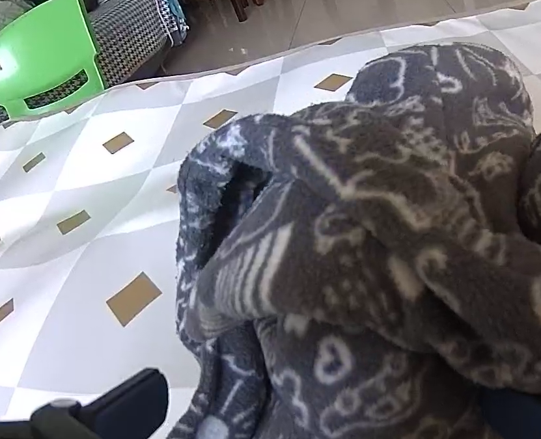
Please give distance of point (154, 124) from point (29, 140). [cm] Just about 31 cm.
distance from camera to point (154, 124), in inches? Close to 30 in.
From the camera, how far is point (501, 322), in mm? Maybe 88 mm.
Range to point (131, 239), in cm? 46 cm or so.
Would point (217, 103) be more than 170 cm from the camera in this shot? No.
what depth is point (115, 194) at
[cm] Roughly 63 cm from the viewpoint.
